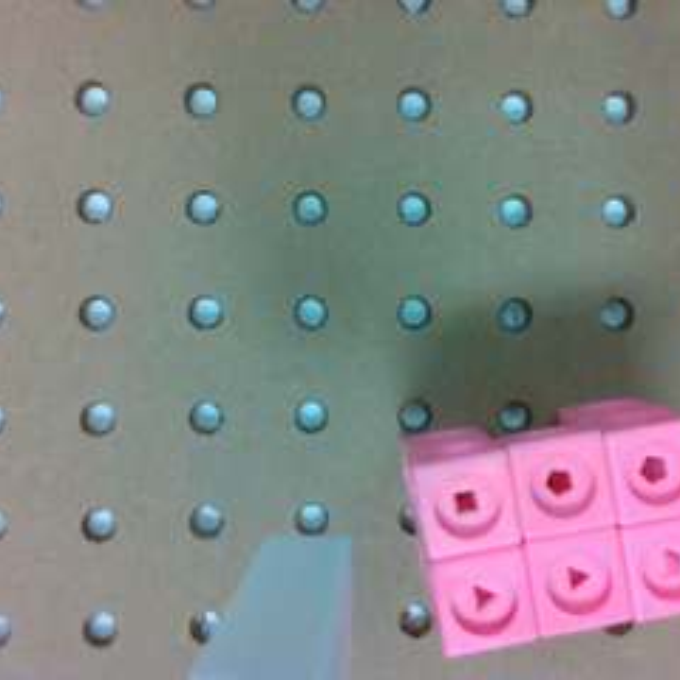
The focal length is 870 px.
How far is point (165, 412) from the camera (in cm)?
20.9
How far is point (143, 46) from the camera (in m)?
0.207
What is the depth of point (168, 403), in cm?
20.9
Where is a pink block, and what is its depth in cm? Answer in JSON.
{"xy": [576, 573], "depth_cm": 17.8}
